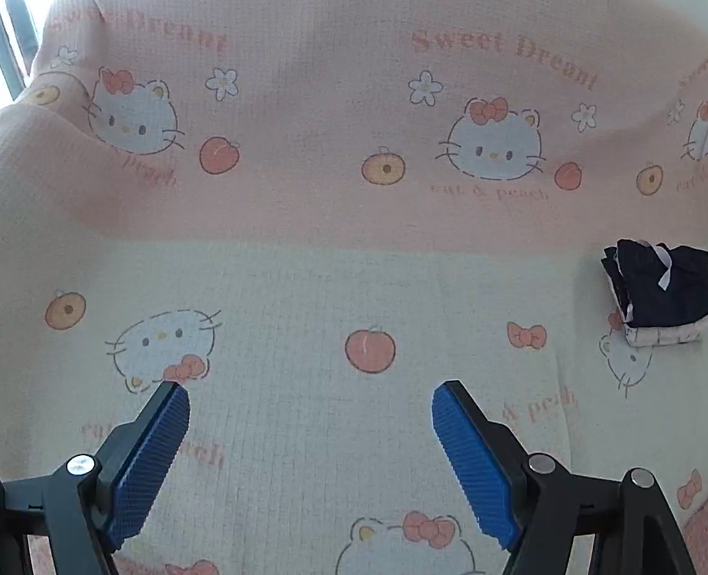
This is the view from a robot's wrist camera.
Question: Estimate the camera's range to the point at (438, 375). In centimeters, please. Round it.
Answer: 44 centimeters

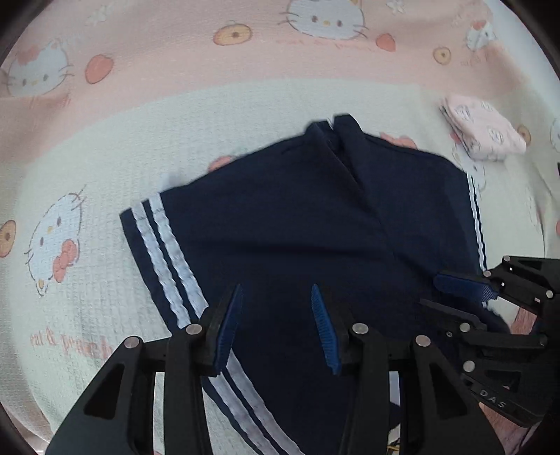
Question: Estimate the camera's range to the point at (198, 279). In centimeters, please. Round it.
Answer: 16 centimeters

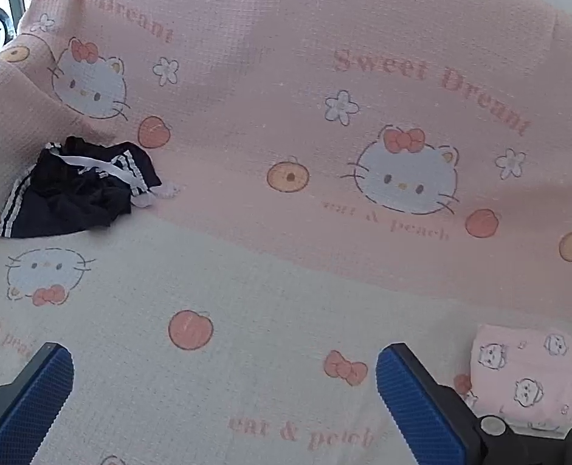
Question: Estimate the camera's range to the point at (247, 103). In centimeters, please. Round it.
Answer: 57 centimeters

